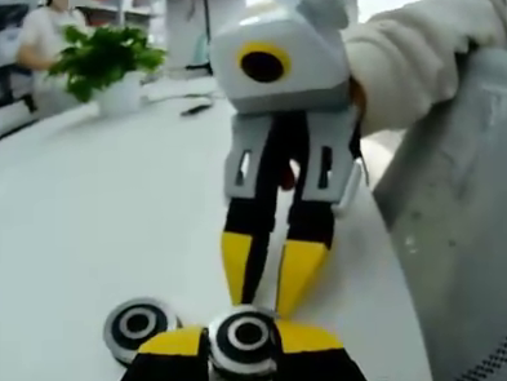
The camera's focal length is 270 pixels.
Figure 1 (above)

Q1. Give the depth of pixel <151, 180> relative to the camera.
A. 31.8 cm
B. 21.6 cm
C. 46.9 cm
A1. A. 31.8 cm

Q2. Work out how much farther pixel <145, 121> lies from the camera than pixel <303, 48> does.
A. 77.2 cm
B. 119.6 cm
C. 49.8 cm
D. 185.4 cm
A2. C. 49.8 cm

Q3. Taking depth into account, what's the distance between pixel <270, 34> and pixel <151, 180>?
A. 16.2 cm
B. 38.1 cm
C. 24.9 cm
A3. C. 24.9 cm

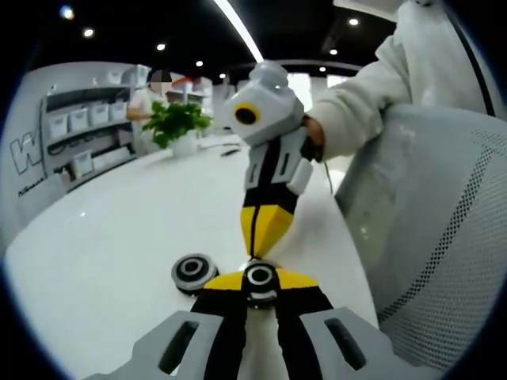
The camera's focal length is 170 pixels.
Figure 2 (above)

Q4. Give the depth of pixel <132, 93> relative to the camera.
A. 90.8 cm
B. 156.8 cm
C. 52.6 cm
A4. B. 156.8 cm

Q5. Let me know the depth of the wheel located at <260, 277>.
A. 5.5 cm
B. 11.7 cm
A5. B. 11.7 cm

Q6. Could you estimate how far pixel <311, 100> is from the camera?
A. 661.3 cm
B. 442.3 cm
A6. B. 442.3 cm

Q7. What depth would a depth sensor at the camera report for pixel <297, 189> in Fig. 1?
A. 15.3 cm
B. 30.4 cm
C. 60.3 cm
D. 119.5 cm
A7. A. 15.3 cm

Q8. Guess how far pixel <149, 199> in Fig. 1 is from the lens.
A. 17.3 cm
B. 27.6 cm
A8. B. 27.6 cm

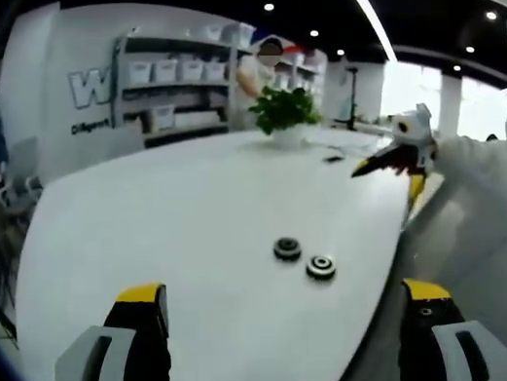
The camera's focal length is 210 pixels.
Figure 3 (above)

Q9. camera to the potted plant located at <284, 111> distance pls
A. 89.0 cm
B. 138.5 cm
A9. A. 89.0 cm

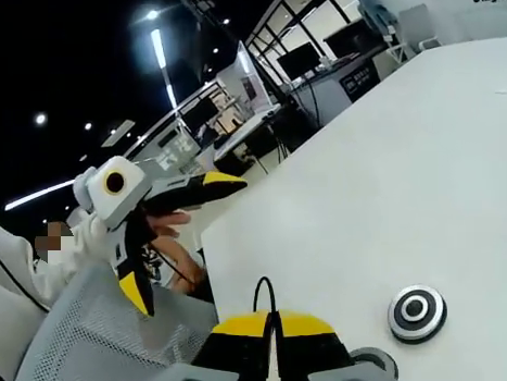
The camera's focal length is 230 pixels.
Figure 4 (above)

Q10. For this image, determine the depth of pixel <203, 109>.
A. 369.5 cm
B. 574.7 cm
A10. A. 369.5 cm

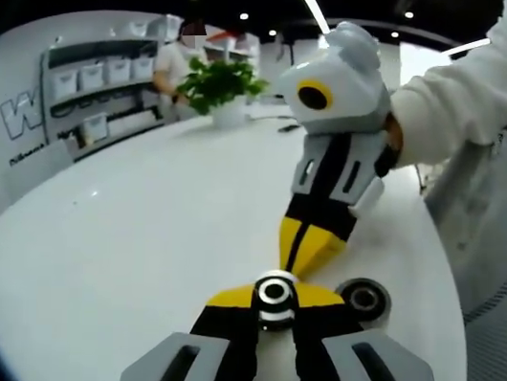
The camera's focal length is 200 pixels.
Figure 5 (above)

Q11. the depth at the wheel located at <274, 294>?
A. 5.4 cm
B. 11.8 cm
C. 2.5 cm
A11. B. 11.8 cm

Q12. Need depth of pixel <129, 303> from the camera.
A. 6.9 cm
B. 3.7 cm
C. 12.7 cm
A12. C. 12.7 cm

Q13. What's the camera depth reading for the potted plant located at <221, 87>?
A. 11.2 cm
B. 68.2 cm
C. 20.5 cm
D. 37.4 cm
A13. B. 68.2 cm

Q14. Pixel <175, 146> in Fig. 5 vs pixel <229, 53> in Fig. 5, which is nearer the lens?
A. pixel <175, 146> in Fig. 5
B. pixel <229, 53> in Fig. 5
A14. A. pixel <175, 146> in Fig. 5

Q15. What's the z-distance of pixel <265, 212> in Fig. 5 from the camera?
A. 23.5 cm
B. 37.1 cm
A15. A. 23.5 cm

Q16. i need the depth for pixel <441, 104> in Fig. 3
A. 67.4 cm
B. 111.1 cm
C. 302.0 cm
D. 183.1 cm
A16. C. 302.0 cm

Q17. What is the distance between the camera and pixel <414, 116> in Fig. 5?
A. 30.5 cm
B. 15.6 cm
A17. B. 15.6 cm

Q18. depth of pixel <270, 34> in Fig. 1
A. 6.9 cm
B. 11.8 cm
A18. B. 11.8 cm

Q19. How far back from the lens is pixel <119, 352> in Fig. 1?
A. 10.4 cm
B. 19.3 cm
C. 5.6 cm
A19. A. 10.4 cm

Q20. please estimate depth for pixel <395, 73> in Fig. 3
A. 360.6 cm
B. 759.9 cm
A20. A. 360.6 cm

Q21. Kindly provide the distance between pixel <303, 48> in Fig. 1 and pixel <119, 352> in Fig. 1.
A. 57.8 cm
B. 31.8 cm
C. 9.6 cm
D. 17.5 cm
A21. D. 17.5 cm

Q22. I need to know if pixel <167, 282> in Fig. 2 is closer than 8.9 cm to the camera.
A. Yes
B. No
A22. B. No

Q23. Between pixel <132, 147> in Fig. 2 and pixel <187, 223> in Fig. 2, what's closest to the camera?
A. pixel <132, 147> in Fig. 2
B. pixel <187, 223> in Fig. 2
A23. B. pixel <187, 223> in Fig. 2

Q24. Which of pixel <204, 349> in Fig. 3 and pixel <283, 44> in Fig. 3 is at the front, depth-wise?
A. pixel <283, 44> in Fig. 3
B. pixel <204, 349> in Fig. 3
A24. B. pixel <204, 349> in Fig. 3

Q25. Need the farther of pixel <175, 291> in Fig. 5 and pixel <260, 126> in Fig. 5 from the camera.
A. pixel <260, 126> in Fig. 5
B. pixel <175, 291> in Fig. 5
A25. A. pixel <260, 126> in Fig. 5

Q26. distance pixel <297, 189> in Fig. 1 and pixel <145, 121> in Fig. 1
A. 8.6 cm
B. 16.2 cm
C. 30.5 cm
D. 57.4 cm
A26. D. 57.4 cm

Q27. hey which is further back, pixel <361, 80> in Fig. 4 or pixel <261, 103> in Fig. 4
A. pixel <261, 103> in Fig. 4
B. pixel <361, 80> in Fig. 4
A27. B. pixel <361, 80> in Fig. 4

